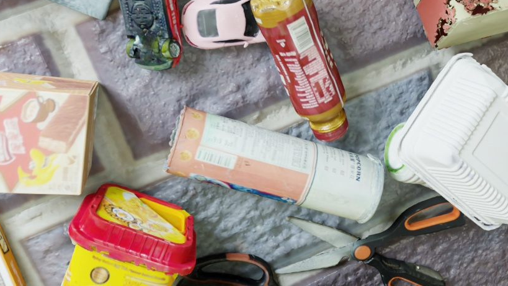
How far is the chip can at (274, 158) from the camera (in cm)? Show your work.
Edge pixels: (171, 138), (382, 194)
True size parallel to the image plane ≈ 22.2 cm
Apparent size = √((382 - 171)² + (194 - 138)²) = 218 px
Focal length ≈ 570 px
Depth = focal length × true size / apparent size = 570 × 22.2 / 218 = 58.0 cm
